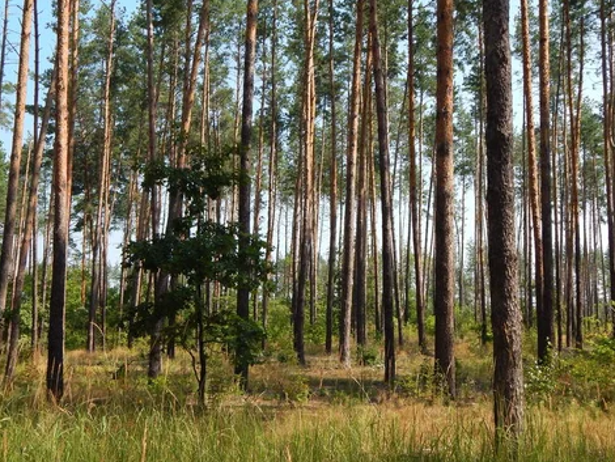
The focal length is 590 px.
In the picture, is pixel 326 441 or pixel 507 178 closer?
pixel 326 441

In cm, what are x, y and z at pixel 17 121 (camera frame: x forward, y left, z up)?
(1375, 688, 261)

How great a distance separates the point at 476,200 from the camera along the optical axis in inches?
1236

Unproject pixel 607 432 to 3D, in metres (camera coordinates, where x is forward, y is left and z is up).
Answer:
(3.81, -1.92, -1.29)

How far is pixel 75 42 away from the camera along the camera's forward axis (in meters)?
18.7

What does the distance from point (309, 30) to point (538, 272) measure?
34.9 feet

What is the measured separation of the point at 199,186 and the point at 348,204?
8219mm

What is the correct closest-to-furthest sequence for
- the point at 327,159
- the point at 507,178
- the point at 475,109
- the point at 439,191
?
the point at 507,178 → the point at 439,191 → the point at 475,109 → the point at 327,159

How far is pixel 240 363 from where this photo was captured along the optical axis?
832 cm

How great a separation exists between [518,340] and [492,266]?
651 millimetres

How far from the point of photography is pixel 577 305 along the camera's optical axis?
73.8 feet

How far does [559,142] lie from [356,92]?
885 inches

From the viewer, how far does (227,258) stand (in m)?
8.45

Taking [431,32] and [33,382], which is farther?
[431,32]

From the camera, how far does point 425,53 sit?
86.0ft

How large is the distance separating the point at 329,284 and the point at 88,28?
1569 centimetres

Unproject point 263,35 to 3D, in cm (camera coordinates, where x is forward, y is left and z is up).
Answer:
(2654, 200, 891)

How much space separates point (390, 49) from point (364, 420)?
2527 centimetres

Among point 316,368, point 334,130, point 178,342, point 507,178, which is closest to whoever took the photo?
point 507,178

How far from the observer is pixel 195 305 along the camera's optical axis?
333 inches

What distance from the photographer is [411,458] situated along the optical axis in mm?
3426

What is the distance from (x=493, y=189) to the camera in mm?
5098

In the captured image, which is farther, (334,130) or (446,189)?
(334,130)
